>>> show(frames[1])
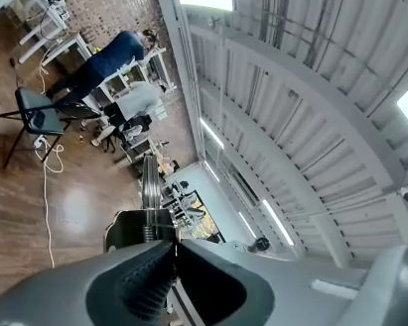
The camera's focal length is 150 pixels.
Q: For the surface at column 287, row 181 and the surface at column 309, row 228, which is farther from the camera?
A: the surface at column 309, row 228
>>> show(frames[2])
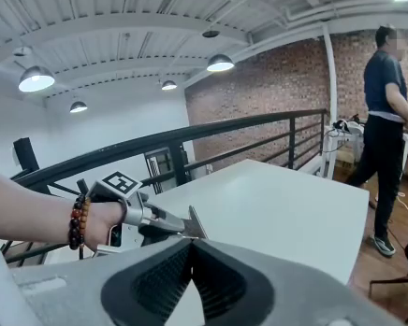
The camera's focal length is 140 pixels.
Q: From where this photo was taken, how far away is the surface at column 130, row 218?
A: 0.20m
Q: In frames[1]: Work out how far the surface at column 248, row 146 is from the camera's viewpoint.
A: 4.14m
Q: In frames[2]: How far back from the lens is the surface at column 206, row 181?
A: 0.61m
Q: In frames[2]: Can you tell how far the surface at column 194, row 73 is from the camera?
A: 5.17m
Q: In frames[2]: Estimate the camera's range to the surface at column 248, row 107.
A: 3.74m
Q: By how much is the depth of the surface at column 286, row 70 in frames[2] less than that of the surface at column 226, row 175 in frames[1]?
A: 3.17m
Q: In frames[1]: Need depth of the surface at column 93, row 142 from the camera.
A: 2.13m
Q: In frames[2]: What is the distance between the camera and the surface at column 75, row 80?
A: 2.53m
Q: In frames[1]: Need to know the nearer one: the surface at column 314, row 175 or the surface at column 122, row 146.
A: the surface at column 314, row 175
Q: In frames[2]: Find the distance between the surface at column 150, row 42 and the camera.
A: 2.58m
